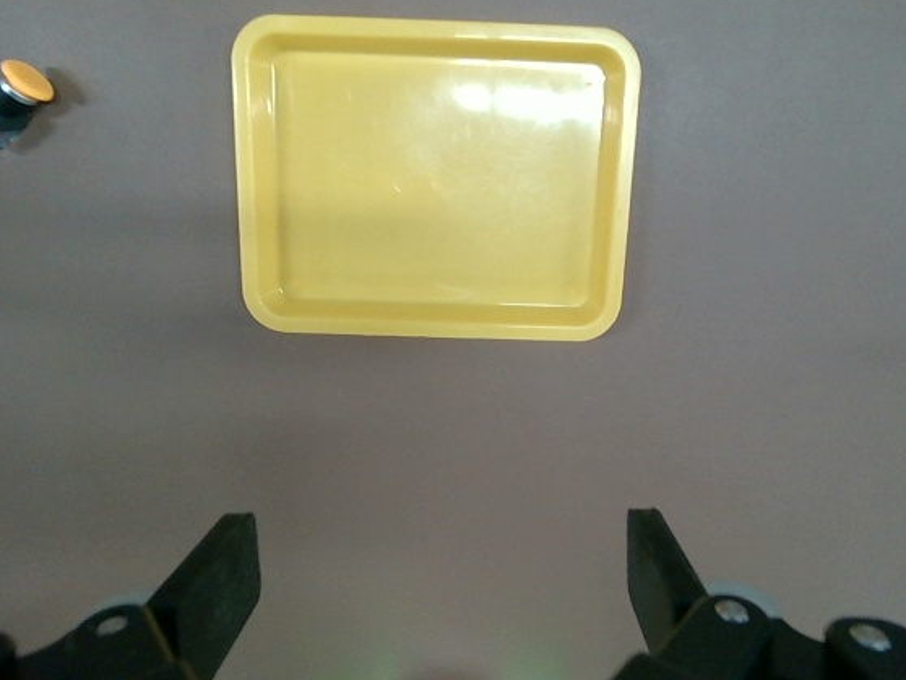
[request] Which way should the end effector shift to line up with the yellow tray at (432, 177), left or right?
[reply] The answer is left.
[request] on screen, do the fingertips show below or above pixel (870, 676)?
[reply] In the picture, the fingertips are above pixel (870, 676).
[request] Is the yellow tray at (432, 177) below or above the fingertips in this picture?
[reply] The yellow tray at (432, 177) appears above the fingertips in the picture.
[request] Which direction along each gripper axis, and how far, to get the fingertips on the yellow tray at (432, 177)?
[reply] Go 3.1 cm left, 11.5 cm up and 40.7 cm forward.
